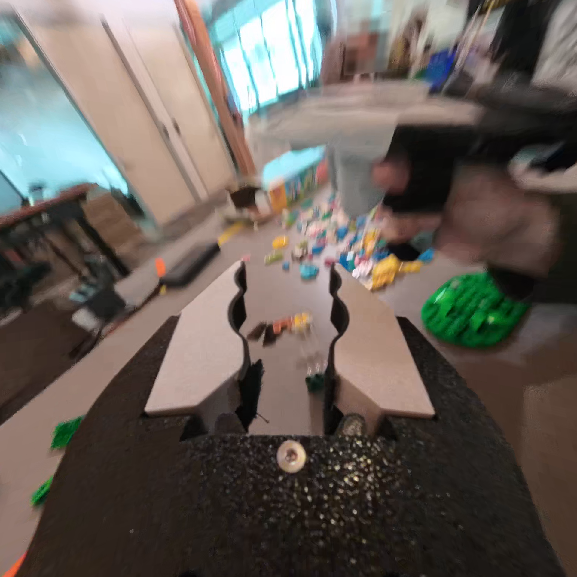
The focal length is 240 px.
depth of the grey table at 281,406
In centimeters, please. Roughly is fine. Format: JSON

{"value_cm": 20}

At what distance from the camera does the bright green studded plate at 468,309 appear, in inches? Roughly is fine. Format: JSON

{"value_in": 8}

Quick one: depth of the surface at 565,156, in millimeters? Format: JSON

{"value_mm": 142}

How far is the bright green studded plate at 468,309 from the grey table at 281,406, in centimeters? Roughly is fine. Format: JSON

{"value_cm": 18}

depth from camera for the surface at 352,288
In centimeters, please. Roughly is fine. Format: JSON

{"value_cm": 11}

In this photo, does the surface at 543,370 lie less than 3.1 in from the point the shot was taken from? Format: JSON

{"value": false}

